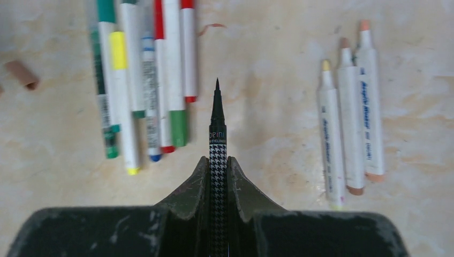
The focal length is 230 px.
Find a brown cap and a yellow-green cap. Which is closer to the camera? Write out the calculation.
Brown cap: pixel (25, 77), depth ~ 22.0 cm
Yellow-green cap: pixel (117, 36), depth ~ 18.9 cm
Compare the depths: 18.9 < 22.0
Answer: yellow-green cap
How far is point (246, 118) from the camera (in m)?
0.19
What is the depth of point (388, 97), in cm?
16.2
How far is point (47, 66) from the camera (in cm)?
22.1
